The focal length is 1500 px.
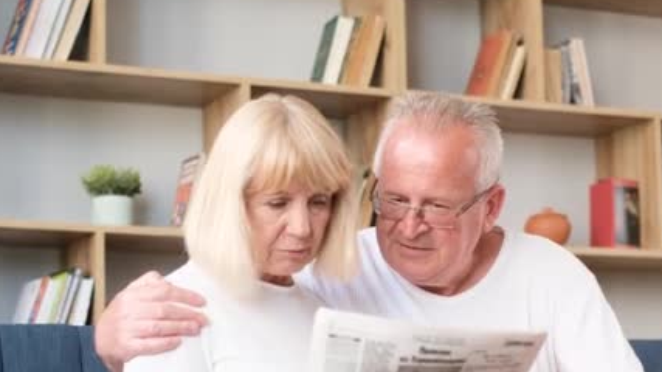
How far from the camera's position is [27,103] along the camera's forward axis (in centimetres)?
381

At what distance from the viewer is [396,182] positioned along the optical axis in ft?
6.81

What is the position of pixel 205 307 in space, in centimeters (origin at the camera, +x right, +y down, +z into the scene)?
(-15, 14, 175)

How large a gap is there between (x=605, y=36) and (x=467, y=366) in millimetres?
3073

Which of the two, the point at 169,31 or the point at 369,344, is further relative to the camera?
the point at 169,31

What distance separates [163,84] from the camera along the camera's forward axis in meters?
3.74

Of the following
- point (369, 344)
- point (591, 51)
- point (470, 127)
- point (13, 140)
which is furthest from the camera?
point (591, 51)

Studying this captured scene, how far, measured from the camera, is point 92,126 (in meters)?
3.88

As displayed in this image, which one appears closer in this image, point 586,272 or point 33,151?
point 586,272

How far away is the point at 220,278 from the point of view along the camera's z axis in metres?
1.73

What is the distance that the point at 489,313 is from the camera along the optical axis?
2.13 metres

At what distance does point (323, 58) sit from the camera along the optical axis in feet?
13.1

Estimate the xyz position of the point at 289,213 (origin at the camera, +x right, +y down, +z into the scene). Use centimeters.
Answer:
(-5, 3, 175)

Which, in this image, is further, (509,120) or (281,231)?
(509,120)

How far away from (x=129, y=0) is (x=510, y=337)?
2.50 metres

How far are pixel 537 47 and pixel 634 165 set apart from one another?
1.65 ft

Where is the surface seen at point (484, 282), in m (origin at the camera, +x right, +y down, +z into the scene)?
(0.22, 0.14, 2.15)

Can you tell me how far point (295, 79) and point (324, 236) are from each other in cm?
224

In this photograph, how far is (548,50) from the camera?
422 cm

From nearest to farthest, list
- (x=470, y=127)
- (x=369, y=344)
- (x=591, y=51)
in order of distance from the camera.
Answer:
(x=369, y=344) < (x=470, y=127) < (x=591, y=51)

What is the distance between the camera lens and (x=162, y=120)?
397 centimetres

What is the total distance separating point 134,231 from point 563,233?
4.01 ft

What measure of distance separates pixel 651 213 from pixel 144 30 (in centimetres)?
152
